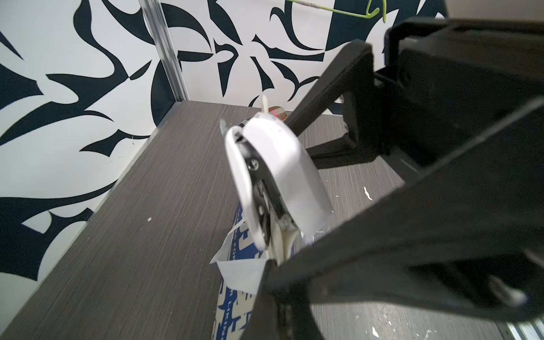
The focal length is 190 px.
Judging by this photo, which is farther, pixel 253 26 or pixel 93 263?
pixel 253 26

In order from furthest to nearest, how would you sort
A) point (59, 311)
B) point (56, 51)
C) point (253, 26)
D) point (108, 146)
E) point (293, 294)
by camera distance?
point (253, 26) → point (108, 146) → point (56, 51) → point (59, 311) → point (293, 294)

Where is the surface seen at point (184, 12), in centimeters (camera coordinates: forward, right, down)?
(51.5, -25.3, -38.3)

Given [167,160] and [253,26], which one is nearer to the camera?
[167,160]

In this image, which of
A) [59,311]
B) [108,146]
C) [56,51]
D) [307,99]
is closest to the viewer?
[307,99]

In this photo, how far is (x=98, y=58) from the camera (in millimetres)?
383

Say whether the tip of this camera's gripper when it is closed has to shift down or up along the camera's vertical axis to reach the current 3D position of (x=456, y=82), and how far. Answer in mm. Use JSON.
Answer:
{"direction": "up", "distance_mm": 73}

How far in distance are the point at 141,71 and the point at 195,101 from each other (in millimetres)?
202

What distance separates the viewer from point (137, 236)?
348 mm

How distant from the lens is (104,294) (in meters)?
0.290

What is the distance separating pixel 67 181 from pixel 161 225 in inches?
6.97

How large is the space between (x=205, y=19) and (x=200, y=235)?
52.6 cm

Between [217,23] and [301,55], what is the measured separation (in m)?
0.251

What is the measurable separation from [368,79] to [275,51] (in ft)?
1.795

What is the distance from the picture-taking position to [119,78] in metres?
0.434

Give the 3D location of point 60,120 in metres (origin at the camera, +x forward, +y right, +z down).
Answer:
(0.326, -0.374, -0.069)

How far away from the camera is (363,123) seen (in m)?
0.107

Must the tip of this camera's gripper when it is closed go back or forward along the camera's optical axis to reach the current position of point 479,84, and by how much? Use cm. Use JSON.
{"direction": "back", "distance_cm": 4.4}

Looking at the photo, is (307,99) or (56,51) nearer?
(307,99)

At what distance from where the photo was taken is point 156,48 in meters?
0.537

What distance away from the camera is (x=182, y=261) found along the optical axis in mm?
324

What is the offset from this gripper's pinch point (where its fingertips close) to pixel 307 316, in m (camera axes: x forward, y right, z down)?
(-0.037, 0.009, -0.006)

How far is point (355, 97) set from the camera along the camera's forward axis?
98mm

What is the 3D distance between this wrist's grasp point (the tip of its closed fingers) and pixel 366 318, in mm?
289

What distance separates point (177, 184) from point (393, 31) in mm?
449

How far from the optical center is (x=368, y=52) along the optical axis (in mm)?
88

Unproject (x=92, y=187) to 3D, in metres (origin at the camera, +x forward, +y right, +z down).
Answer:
(0.385, -0.376, 0.047)
